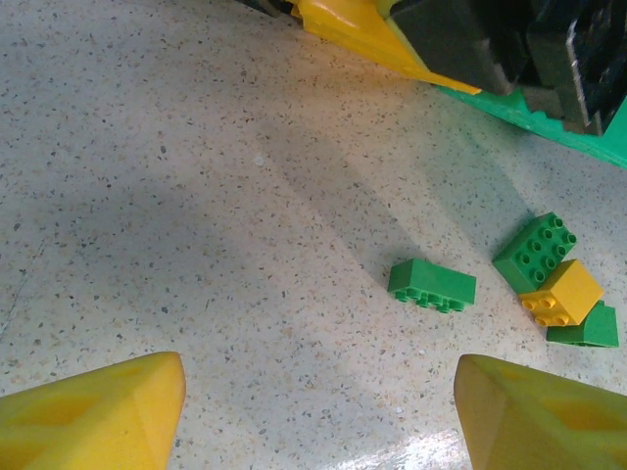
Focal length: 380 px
Prompt: Trimming a strip off just one side edge, which side, left or right, would you crop to cut out the small green brick at pixel (x=598, y=330) but keep the green lego at pixel (x=418, y=281)?
Response: right

Prompt: After mirroring the image left-to-right, would the yellow brick at pixel (x=562, y=303) sit to the left or right of the green lego at pixel (x=418, y=281)?
Response: left

Prompt: With x growing to the right, is centre_x minus the small green brick at pixel (x=598, y=330)'s x less than zero?
Response: yes

Prompt: Would nudging the camera leftward bring the yellow brick at pixel (x=562, y=303) closer to the middle of the view?
Response: no

